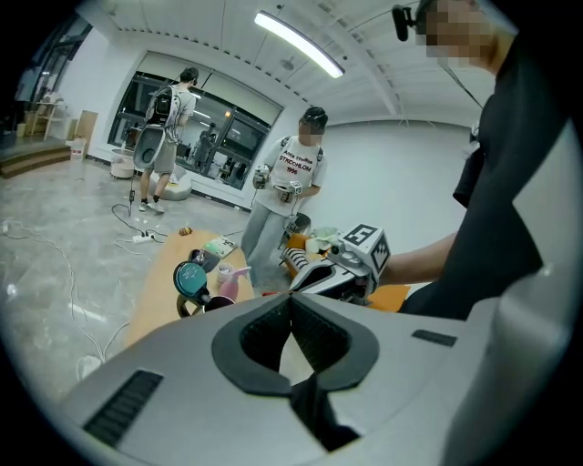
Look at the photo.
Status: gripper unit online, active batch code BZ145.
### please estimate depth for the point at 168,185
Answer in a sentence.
The point at 168,185 lies at roughly 1.76 m from the camera.

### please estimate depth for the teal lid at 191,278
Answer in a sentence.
The depth of the teal lid at 191,278 is 0.27 m.

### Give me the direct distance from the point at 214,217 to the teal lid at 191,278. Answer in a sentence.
The estimated distance from the teal lid at 191,278 to the point at 214,217 is 2.20 m.

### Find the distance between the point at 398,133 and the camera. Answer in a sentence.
Relative to the camera, the point at 398,133 sits at a depth of 1.44 m.

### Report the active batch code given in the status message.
BZ145

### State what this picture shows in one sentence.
A wide-angle view from a gripper shows people wearing equipment in a bright room, with a table of assorted small items in front of them.

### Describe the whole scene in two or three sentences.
Several people are in a white-walled room with a shiny floor, a long ceiling light and dark windows, and some of them wear backpacks or hand-held devices. A wooden-topped table holds a few small items, including a round teal object and something pink. Cables run across the floor, and a grey gripper body with dark jaws fills the bottom of the view.

